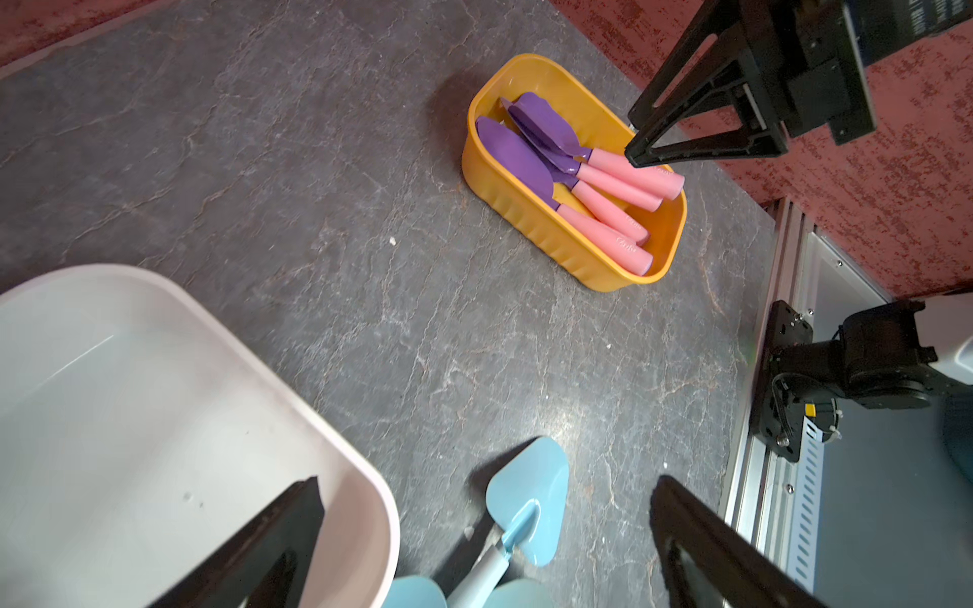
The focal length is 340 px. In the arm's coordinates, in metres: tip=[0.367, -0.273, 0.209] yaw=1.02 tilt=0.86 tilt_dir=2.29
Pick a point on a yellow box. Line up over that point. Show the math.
Yellow box: pixel (528, 72)
Spot straight below the gripper: (401, 454)
Gap right in the picture ≈ 0.104 m
Gap up in the picture ≈ 0.361 m
Picture right, in the arm's axes = (cos(yaw), sin(yaw)) = (cos(1.02), sin(1.02)) = (0.523, 0.852)
Picture up, in the arm's axes = (-sin(yaw), cos(yaw)) = (-0.852, 0.523)
Move = gap right * picture right + gap up * picture up = 0.104 * (0.523, 0.852) + 0.361 * (-0.852, 0.523) = (-0.253, 0.277) m
Target = tip + move = (0.367, -0.273) + (-0.253, 0.277) = (0.114, 0.004) m
Length of the move = sqrt((-0.253)^2 + 0.277^2) = 0.375 m
Lined up to begin with (within 0.02 m)? 0.375 >= 0.02, so no
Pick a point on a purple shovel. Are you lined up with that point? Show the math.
Purple shovel: pixel (552, 129)
Spot straight below the gripper: (401, 454)
Gap right in the picture ≈ 0.144 m
Gap up in the picture ≈ 0.321 m
Picture right, in the arm's axes = (cos(yaw), sin(yaw)) = (cos(1.02), sin(1.02)) = (0.523, 0.852)
Picture up, in the arm's axes = (-sin(yaw), cos(yaw)) = (-0.852, 0.523)
Move = gap right * picture right + gap up * picture up = 0.144 * (0.523, 0.852) + 0.321 * (-0.852, 0.523) = (-0.198, 0.291) m
Target = tip + move = (0.367, -0.273) + (-0.198, 0.291) = (0.169, 0.018) m
Length of the move = sqrt((-0.198)^2 + 0.291^2) = 0.352 m
Lined up (within 0.02 m)? 0.352 >= 0.02, so no
